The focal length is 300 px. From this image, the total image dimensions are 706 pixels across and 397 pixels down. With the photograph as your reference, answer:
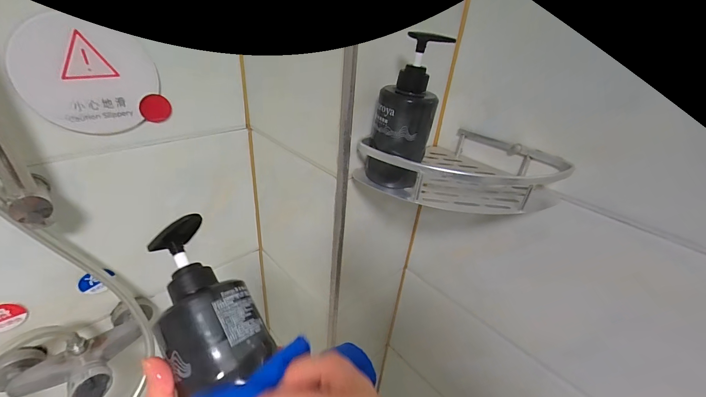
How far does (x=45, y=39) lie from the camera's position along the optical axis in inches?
13.70

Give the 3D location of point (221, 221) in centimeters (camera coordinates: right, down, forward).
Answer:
(-25.3, 4.5, 58.3)

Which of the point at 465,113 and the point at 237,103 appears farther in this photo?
the point at 237,103

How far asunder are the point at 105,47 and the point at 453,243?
0.609m

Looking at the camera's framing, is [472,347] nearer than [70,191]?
No

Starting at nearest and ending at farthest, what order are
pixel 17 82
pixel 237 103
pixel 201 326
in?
pixel 201 326
pixel 17 82
pixel 237 103

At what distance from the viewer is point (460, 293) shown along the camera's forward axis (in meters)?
0.603

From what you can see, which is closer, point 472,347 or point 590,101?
point 590,101

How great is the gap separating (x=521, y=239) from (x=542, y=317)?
0.147 metres

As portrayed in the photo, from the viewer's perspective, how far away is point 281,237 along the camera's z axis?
0.624 m

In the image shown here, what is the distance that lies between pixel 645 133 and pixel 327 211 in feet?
1.243

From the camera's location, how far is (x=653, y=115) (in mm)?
284

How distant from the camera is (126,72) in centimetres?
41.0

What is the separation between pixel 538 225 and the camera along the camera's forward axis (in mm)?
447

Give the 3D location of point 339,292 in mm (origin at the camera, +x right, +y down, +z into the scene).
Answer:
(-24, 170, 545)

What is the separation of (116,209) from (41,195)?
12.3 cm

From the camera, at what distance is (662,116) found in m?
0.272

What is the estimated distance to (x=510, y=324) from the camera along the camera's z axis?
552 millimetres

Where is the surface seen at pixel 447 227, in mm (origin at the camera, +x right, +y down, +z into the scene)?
(178, 55, 570)

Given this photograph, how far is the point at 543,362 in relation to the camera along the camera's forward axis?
1.711 feet

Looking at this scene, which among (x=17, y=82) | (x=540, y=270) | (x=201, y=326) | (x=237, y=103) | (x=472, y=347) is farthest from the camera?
(x=472, y=347)

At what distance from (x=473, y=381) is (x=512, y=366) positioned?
115mm

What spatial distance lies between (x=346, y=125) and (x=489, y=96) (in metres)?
0.233
